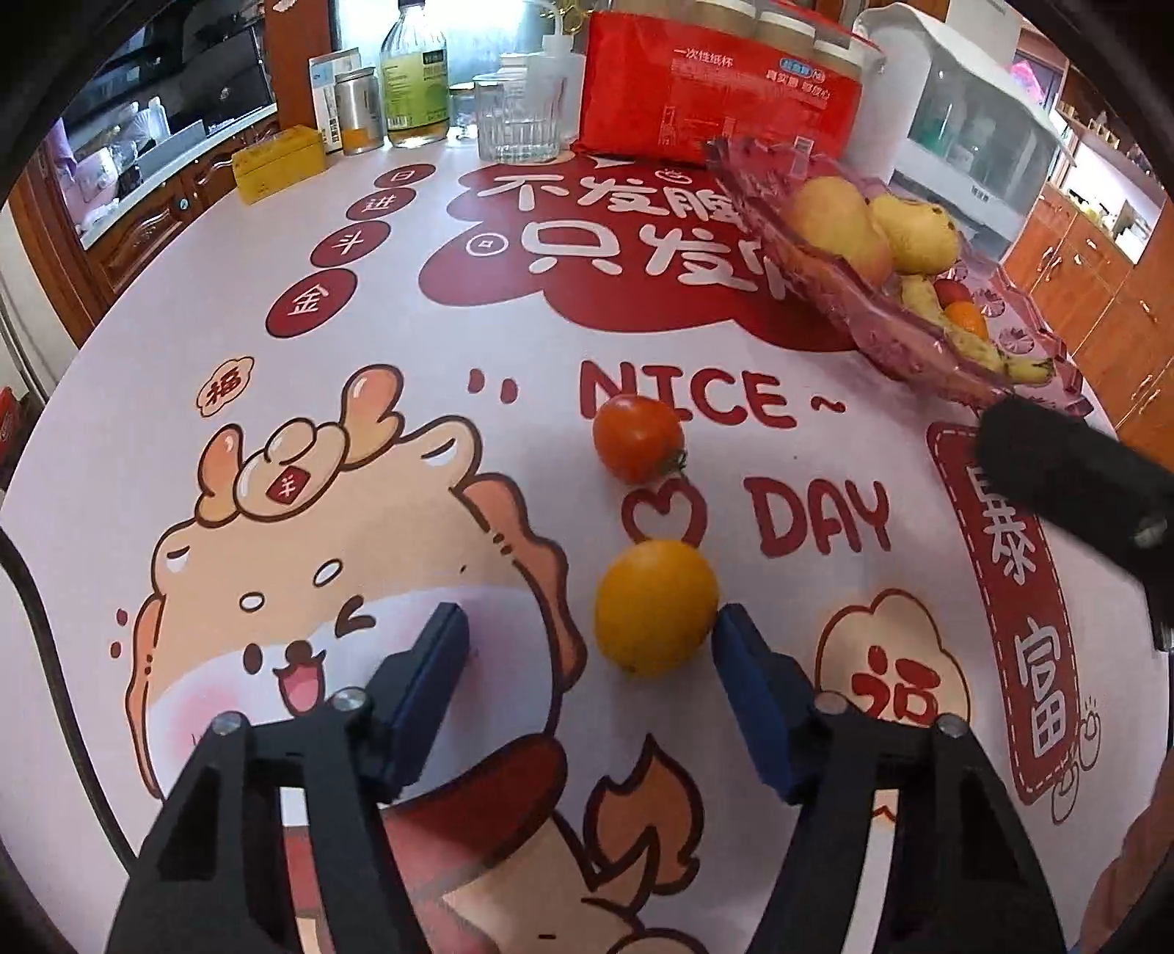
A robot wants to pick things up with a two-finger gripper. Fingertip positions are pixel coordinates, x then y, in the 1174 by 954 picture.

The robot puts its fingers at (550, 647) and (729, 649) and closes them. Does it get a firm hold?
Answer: Yes

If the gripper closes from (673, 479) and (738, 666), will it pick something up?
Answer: No

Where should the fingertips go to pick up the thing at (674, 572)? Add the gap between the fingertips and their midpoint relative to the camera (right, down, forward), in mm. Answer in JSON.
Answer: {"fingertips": [[572, 564], [718, 671]], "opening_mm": 53, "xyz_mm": [17, 34, 123]}

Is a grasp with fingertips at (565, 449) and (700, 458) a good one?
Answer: Yes

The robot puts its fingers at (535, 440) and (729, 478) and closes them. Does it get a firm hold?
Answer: Yes

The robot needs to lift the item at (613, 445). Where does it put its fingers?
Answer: [[560, 434], [707, 477]]

